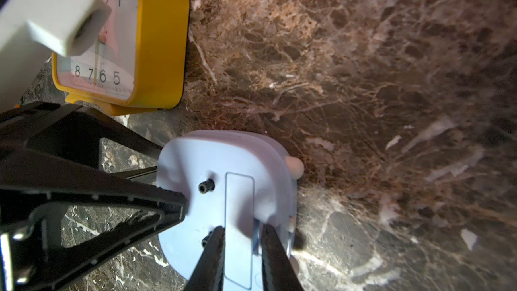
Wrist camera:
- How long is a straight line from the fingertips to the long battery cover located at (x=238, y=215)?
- Looks like 9 mm.
